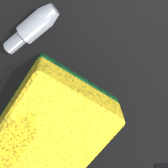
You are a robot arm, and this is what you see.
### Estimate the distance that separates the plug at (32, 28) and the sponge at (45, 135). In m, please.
0.063 metres

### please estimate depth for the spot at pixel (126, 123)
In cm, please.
20.4 centimetres

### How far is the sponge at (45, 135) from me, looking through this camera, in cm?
16.8 centimetres

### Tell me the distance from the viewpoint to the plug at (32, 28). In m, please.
0.158 metres

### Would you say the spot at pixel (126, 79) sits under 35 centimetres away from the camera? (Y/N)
Y

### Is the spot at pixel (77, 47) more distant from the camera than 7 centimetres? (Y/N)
Y

